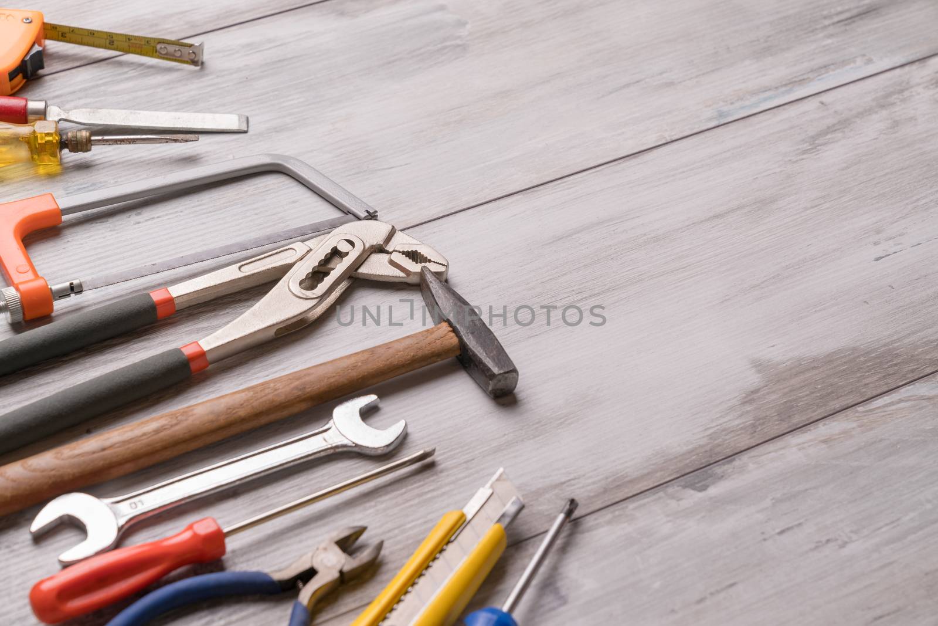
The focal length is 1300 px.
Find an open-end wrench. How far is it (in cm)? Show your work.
Pixel: (212, 480)
Opposite edges: (35, 533), (403, 420)
Span in pixels = sqrt((403 - 35)^2 + (533 - 420)^2) = 385 px
True span ≈ 18.1 cm
Depth = focal length * true span / span in pixels = 1300 * 18.1 / 385 = 61.1 cm
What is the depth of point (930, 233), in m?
0.753
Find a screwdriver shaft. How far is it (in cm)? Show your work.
Pixel: (329, 491)
Opposite edges: (224, 532), (434, 450)
Span in pixels = sqrt((434 - 224)^2 + (532 - 450)^2) = 225 px
True span ≈ 10.6 cm
Depth = focal length * true span / span in pixels = 1300 * 10.6 / 225 = 61.2 cm
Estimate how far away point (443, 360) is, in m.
0.673
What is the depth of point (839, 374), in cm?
68.1
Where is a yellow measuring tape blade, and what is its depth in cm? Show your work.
Pixel: (128, 44)
Opposite edges: (43, 29), (201, 56)
Span in pixels = sqrt((201 - 43)^2 + (56 - 29)^2) = 160 px
True span ≈ 10.0 cm
Depth = focal length * true span / span in pixels = 1300 * 10.0 / 160 = 81.2 cm
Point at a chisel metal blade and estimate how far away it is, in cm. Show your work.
Pixel: (151, 120)
Opposite edges: (46, 114), (247, 124)
Span in pixels = sqrt((247 - 46)^2 + (124 - 114)^2) = 201 px
True span ≈ 11.9 cm
Depth = focal length * true span / span in pixels = 1300 * 11.9 / 201 = 77.0 cm
